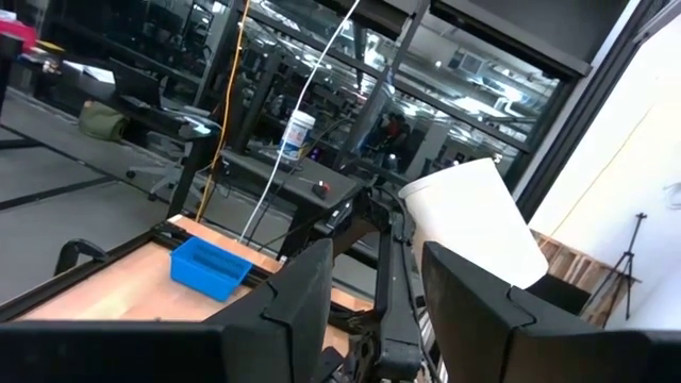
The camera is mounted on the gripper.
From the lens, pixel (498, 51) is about 361cm away.
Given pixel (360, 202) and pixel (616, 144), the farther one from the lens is pixel (616, 144).
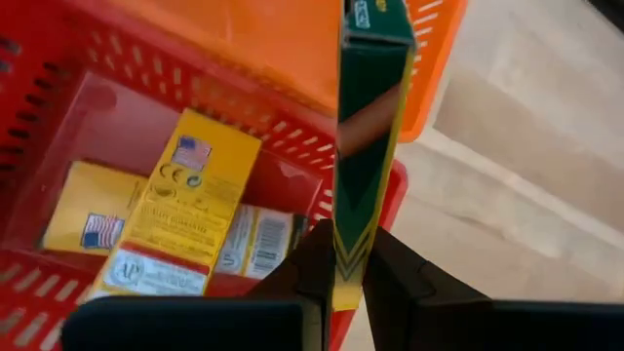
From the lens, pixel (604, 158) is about 26cm away.
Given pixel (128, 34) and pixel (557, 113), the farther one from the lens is pixel (557, 113).
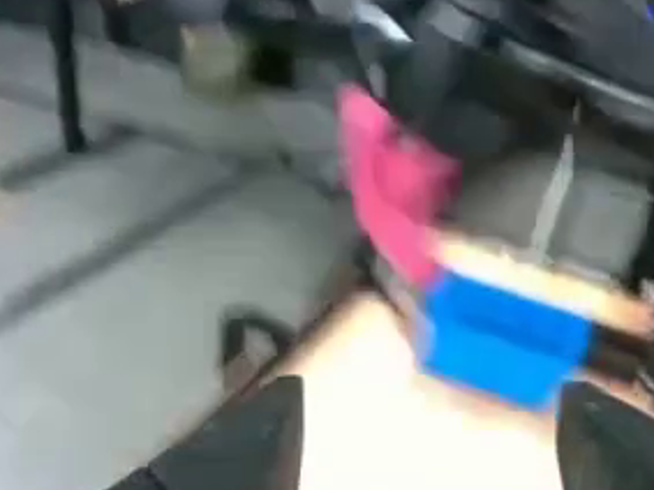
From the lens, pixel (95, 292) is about 236cm away.
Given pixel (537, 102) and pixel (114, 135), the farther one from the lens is pixel (114, 135).
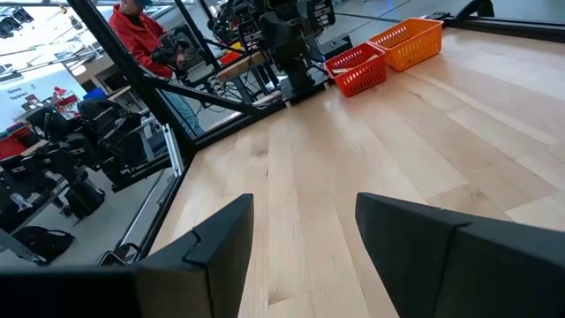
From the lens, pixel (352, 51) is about 69cm away.
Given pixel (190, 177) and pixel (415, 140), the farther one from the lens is pixel (190, 177).
